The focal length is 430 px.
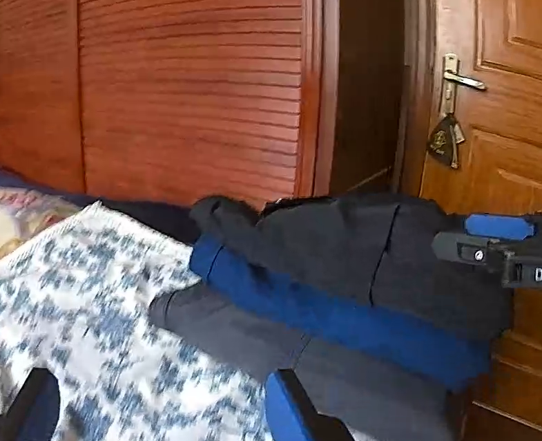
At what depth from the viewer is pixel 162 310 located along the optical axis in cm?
48.9

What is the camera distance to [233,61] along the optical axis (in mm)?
781

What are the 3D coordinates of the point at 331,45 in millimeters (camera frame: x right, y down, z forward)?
(114, -291, 668)

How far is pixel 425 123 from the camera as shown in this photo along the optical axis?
112.4 cm

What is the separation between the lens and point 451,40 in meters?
1.031

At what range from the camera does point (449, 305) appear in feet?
1.148

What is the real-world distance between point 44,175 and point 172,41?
0.704 metres

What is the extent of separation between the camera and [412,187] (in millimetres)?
1195

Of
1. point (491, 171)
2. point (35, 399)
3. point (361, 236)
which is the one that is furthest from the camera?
point (491, 171)

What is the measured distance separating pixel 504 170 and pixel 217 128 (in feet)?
2.589

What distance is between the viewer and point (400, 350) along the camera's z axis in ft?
1.242

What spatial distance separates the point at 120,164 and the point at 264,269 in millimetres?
700

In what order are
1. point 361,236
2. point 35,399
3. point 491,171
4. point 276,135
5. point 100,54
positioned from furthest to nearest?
point 491,171
point 100,54
point 276,135
point 361,236
point 35,399

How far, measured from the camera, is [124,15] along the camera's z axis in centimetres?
88.0

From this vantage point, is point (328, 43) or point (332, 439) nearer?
point (332, 439)

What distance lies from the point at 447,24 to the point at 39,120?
4.126ft

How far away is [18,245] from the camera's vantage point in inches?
27.85

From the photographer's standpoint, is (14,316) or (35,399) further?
(14,316)

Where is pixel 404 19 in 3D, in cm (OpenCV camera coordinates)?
(39.8, -55.3, 105.1)

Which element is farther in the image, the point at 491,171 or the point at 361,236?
the point at 491,171

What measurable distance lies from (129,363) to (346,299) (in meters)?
0.275

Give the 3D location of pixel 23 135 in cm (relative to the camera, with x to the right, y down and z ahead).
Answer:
(-83.3, -31.6, 126.3)

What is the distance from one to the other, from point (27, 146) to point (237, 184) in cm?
86.7
